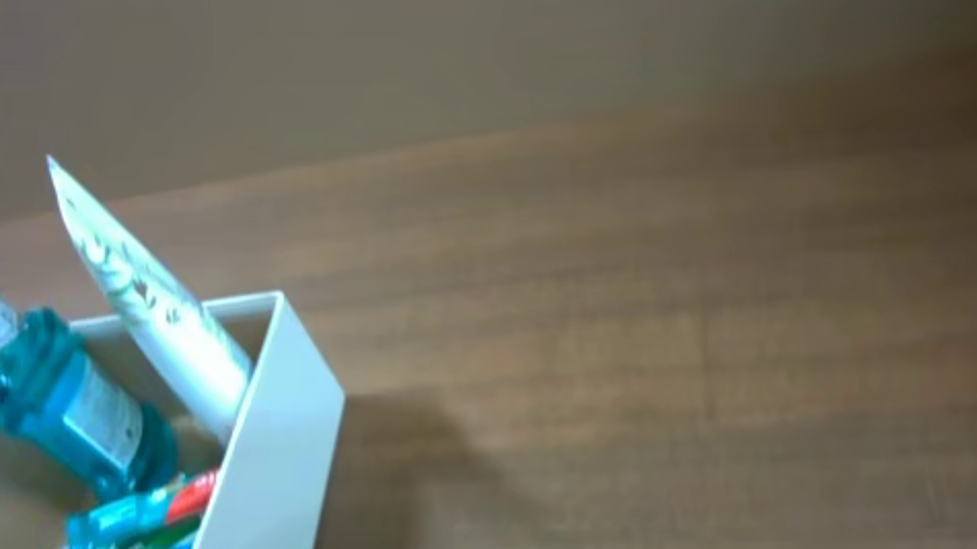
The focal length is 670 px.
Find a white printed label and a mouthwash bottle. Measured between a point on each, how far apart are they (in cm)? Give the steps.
White printed label: at (103, 416), depth: about 39.4 cm
Mouthwash bottle: at (48, 397), depth: about 36.0 cm
Offset across the image: about 1.5 cm
Depth offset = 39.4 - 36.0 = 3.4 cm
Distance = sqrt(offset across the image^2 + depth offset^2) = sqrt(1.5^2 + 3.4^2) = 3.7 cm
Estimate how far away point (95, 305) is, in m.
0.607
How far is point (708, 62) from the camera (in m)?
0.615
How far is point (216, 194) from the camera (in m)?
0.698
